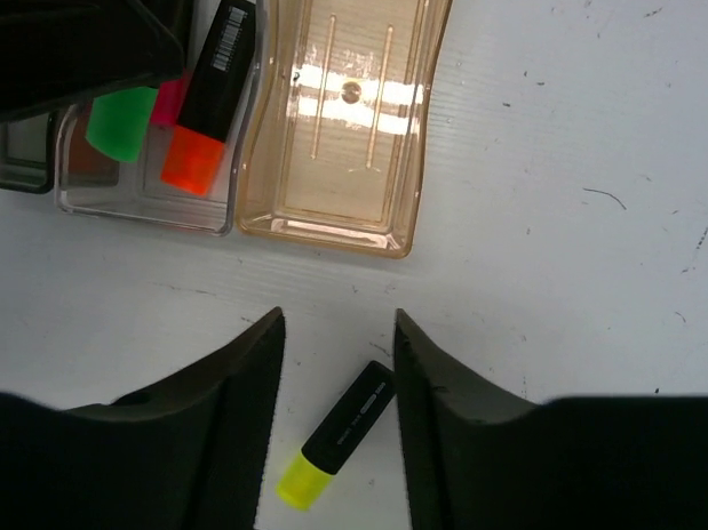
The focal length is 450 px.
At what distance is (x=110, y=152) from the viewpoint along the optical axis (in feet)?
0.581

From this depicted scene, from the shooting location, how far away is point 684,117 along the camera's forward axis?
0.831 feet

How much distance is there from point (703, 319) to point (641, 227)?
0.073 metres

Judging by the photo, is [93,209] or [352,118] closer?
[93,209]

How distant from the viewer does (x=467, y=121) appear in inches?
10.03

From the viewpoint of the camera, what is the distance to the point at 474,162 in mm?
258

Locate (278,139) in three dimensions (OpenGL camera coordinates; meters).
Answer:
(-0.043, 0.071, -0.256)

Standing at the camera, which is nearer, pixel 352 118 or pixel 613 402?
pixel 613 402

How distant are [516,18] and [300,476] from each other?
29.6 centimetres

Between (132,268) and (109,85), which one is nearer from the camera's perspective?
(109,85)

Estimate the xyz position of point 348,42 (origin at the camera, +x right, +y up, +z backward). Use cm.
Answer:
(-0.3, 12.3, -24.8)

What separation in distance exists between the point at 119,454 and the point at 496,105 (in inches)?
10.10

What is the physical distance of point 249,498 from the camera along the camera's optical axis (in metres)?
0.097

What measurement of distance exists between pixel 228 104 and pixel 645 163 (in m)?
0.240

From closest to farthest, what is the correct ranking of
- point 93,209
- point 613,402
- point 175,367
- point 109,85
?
1. point 613,402
2. point 109,85
3. point 93,209
4. point 175,367

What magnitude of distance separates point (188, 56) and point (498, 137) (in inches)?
7.09

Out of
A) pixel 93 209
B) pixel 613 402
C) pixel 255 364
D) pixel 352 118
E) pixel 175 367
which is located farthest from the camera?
pixel 175 367

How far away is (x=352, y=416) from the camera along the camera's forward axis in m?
0.270

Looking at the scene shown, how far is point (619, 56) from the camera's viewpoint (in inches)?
9.78

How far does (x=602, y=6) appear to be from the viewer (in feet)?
0.801

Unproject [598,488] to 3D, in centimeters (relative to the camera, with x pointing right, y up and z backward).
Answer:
(1.7, -1.5, -3.0)

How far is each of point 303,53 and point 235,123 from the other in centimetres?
5.5

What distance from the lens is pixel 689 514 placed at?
0.094 ft
